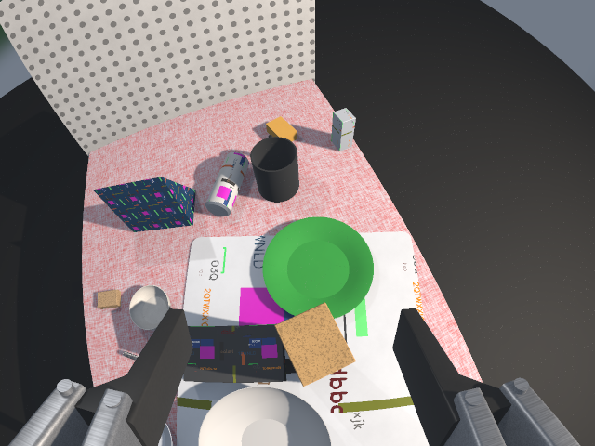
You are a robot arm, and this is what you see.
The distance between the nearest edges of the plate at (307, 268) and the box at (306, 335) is 0.017 meters.
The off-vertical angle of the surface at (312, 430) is 53 deg.
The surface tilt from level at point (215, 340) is 0 deg.
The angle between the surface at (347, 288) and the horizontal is 20 deg.
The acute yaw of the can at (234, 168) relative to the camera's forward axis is 16 deg.
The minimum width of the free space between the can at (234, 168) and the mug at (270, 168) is 0.027 meters.
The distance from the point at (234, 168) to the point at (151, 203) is 0.182 meters.
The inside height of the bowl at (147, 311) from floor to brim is 0.025 meters.
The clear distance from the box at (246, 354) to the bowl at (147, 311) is 0.044 meters.
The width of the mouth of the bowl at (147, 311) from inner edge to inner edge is 0.081 meters.
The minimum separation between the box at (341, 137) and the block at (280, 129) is 0.080 meters.
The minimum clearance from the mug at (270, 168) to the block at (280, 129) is 0.038 meters.
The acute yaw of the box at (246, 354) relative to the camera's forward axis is 90 deg.
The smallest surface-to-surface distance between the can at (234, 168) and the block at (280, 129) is 0.092 meters.
